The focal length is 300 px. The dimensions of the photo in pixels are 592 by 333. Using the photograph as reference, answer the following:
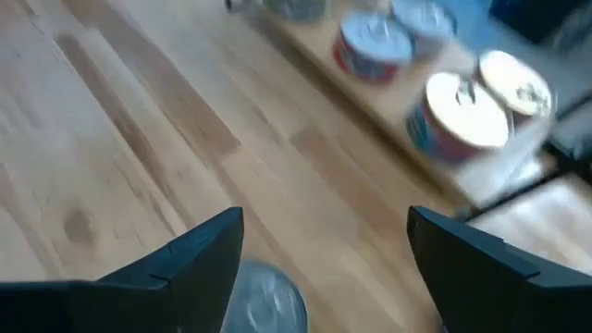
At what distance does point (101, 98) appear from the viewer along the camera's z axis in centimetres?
30.1

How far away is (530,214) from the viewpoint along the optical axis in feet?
1.09

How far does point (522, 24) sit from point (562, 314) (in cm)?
287.2

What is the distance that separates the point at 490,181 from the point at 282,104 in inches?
9.03

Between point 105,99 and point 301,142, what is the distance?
0.20 metres

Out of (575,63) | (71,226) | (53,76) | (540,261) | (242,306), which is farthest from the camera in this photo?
(575,63)

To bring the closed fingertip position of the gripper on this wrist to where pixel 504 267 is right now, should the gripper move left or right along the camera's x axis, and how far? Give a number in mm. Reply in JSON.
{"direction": "right", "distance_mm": 33}

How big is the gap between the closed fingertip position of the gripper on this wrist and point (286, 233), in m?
0.17

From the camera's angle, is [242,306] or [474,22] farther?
[474,22]

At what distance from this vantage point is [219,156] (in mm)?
294

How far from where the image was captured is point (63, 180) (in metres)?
0.25

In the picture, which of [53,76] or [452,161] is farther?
[53,76]

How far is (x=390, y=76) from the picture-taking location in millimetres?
319

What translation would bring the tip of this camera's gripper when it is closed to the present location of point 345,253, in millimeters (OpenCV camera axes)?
(29, 59, 161)

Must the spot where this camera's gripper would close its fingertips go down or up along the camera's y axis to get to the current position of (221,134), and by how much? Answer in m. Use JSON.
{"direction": "up", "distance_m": 0.052}

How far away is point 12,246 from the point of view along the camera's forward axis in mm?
221

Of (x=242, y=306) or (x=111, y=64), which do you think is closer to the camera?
(x=242, y=306)

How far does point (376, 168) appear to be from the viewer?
0.33m

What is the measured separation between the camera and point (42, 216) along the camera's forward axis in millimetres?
235

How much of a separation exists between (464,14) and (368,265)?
8.435 feet

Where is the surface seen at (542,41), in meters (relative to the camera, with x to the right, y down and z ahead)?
(1.758, -0.924, 2.177)

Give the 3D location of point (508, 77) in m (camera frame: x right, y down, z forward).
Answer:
(0.212, -0.093, 0.306)

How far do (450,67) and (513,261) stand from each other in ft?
1.19

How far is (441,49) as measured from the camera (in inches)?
14.24

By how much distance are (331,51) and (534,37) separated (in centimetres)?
263.0

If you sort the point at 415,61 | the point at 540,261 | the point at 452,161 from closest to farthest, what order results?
the point at 540,261
the point at 452,161
the point at 415,61

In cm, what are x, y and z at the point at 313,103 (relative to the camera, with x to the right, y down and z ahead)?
(1.3, -7.6, 35.6)
